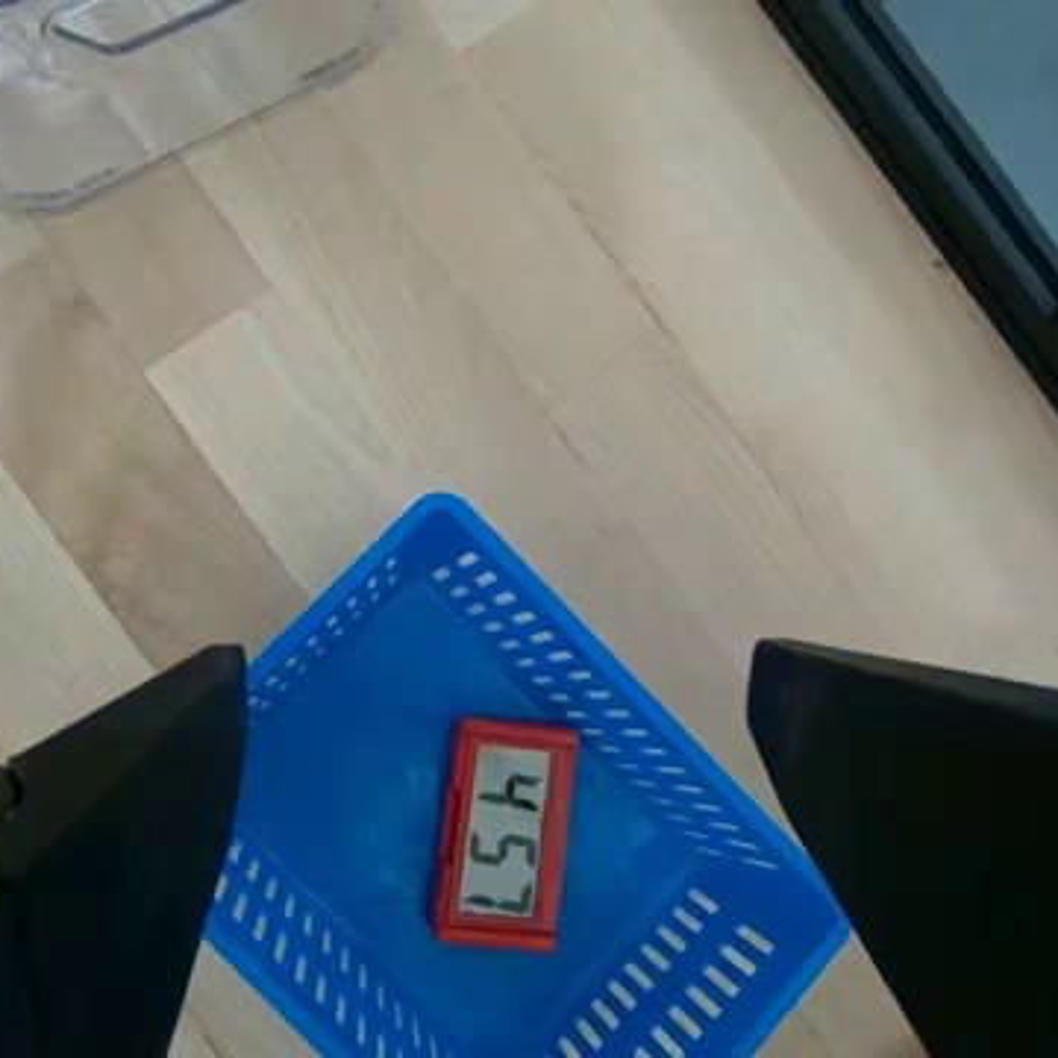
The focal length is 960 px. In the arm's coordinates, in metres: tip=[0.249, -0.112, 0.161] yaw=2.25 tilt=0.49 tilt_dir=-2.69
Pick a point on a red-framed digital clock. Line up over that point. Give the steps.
Red-framed digital clock: at (515, 759)
Going straight down, the gripper lands at: (387, 661)
Offset right in the image: about 0.037 m
Offset up in the image: about -0.027 m
Image right, in the arm's axes = (cos(yaw), sin(yaw)) = (cos(2.25), sin(2.25)) = (-0.628, 0.778)
Image up, in the arm's axes = (-sin(yaw), cos(yaw)) = (-0.778, -0.628)
Move = offset right * image right + offset up * image up = 0.037 * (-0.628, 0.778) + (-0.027) * (-0.778, -0.628) = (-0.002, 0.046) m
Target = tip + move = (0.249, -0.112) + (-0.002, 0.046) = (0.247, -0.066) m
Distance to move = sqrt((-0.002)^2 + 0.046^2) = 0.046 m
Already lined up (within 0.02 m)? 0.046 >= 0.02, so no
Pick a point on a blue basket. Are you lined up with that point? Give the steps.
Blue basket: at (436, 642)
Going straight down, the gripper lands at: (387, 661)
Offset right in the image: about 0.015 m
Offset up in the image: about 0.006 m
Image right, in the arm's axes = (cos(yaw), sin(yaw)) = (cos(2.25), sin(2.25)) = (-0.628, 0.778)
Image up, in the arm's axes = (-sin(yaw), cos(yaw)) = (-0.778, -0.628)
Move = offset right * image right + offset up * image up = 0.015 * (-0.628, 0.778) + 0.006 * (-0.778, -0.628) = (-0.014, 0.008) m
Target = tip + move = (0.249, -0.112) + (-0.014, 0.008) = (0.235, -0.104) m
Distance to move = sqrt((-0.014)^2 + 0.008^2) = 0.016 m
Lined up (within 0.02 m)? 0.016 < 0.02, so yes
